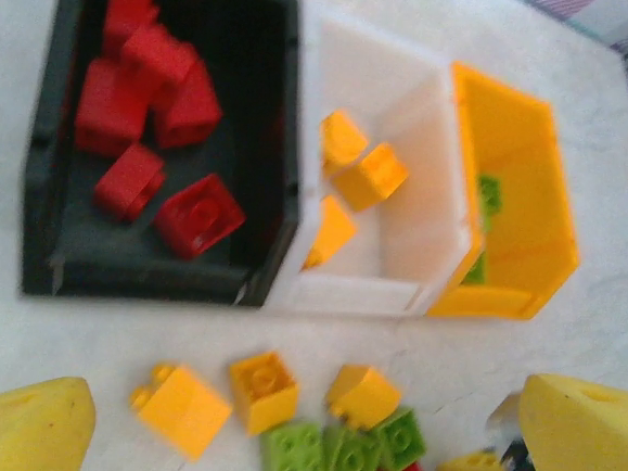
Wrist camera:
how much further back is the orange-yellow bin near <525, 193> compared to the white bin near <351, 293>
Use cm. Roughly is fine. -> 10
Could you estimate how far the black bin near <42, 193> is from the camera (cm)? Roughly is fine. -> 16
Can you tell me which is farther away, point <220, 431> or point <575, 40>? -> point <575, 40>
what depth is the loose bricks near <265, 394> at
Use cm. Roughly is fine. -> 24
